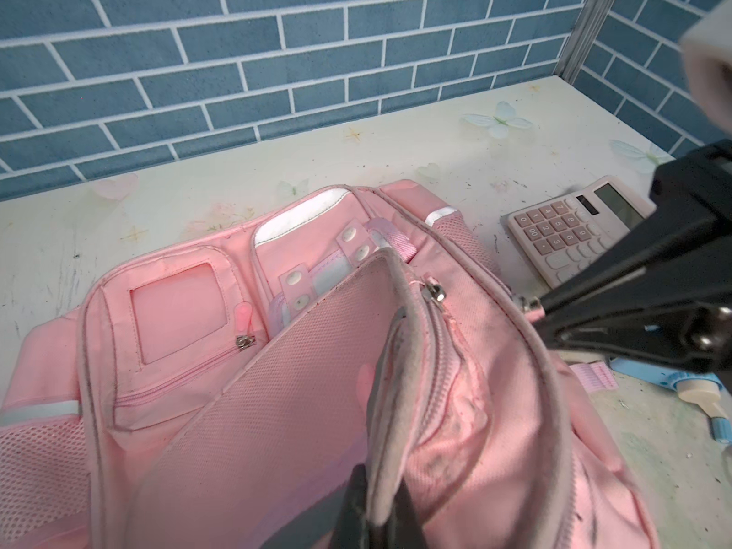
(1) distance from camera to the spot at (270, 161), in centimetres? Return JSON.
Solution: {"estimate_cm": 46.3}
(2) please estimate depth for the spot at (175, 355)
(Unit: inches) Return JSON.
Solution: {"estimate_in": 10.1}
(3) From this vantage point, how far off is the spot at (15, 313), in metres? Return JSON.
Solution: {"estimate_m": 0.320}
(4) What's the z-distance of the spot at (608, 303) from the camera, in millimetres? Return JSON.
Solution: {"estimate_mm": 120}
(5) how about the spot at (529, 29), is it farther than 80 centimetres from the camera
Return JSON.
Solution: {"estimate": false}
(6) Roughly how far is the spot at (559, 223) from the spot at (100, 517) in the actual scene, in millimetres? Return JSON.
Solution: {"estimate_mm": 487}
